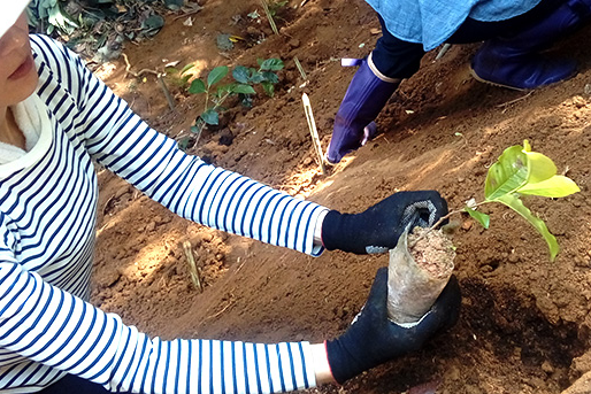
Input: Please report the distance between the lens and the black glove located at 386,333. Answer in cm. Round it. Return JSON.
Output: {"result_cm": 127}
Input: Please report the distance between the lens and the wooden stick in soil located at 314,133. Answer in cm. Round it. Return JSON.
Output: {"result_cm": 197}
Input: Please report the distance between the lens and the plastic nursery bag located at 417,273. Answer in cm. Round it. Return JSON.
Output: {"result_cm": 118}
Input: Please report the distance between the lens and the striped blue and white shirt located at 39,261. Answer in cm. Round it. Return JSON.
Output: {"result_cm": 128}
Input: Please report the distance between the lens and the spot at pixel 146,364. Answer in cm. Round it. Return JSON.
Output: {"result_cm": 128}
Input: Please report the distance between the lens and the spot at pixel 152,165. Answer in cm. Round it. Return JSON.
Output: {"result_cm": 147}
